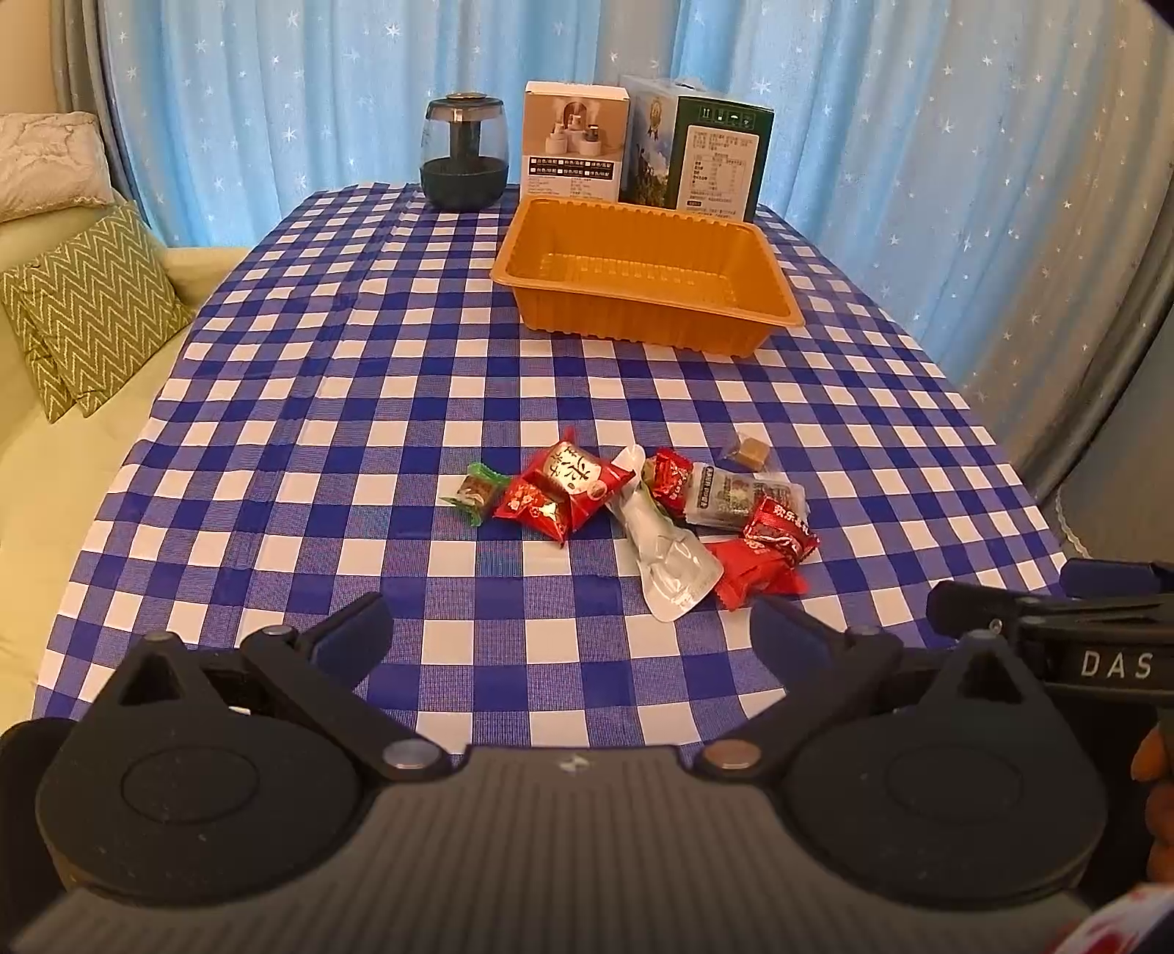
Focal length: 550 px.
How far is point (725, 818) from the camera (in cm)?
4.8
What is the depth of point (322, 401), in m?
0.407
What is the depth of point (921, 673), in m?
0.075
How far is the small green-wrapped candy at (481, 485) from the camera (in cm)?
36.3
